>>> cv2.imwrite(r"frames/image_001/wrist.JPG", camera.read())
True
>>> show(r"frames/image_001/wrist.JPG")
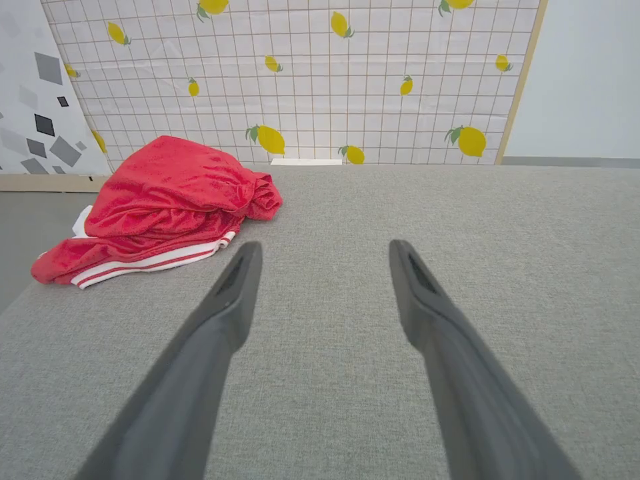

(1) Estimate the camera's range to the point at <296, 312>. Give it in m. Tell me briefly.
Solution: 0.260 metres from the camera.
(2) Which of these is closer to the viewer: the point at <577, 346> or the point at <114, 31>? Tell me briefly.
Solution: The point at <577, 346> is the nearer one.
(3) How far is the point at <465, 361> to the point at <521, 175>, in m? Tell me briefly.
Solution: 0.460 metres or so.
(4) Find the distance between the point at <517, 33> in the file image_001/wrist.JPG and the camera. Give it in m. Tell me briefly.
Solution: About 0.755 metres.
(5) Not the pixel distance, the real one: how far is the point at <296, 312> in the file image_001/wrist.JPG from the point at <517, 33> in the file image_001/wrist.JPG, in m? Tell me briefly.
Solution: My estimate is 0.895 metres.
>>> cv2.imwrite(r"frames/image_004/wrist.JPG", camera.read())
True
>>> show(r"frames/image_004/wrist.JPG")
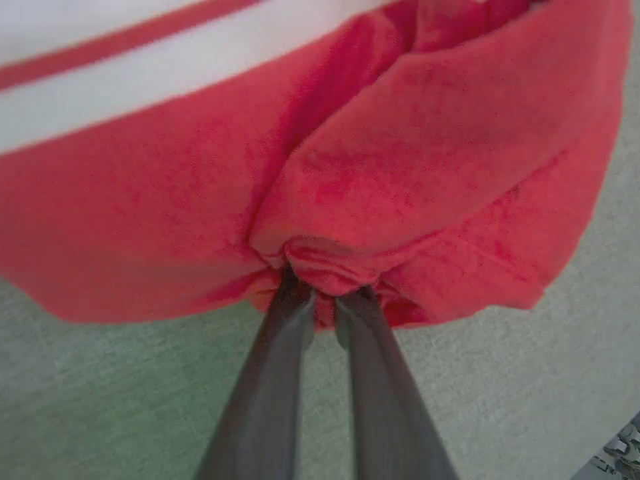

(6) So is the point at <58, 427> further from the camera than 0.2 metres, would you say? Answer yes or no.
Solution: no
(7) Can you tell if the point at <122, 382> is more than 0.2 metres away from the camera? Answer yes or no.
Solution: no
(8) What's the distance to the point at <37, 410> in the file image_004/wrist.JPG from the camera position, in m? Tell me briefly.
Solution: It's about 0.083 metres away.
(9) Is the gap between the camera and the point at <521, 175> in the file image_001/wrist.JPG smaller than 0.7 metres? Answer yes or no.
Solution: yes
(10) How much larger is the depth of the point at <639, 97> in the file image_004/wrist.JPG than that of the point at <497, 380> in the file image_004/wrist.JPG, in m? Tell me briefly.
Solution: 0.025 metres.
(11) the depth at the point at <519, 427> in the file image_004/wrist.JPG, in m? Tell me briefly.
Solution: 0.136 metres, roughly.
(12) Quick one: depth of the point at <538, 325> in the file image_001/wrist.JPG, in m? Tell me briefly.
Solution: Maybe 0.243 metres.
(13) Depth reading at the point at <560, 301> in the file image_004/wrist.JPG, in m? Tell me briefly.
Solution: I'd say 0.139 metres.
